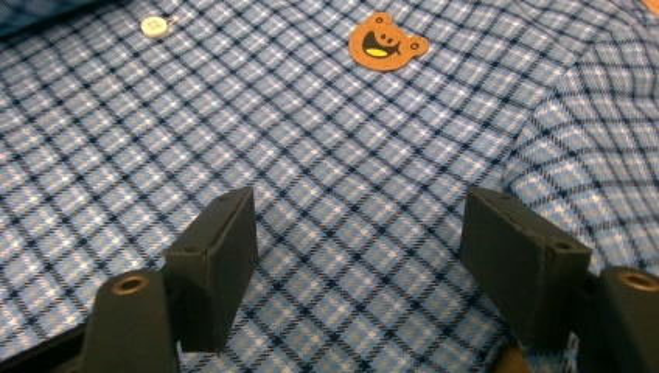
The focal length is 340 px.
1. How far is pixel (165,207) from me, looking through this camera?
4.5 inches.
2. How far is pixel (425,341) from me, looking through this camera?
3.9 inches.
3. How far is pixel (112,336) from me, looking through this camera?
1.9 inches.
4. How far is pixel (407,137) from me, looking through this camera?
4.8 inches.
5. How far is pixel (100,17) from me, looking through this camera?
5.8 inches.
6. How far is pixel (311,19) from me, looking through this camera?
5.8 inches.
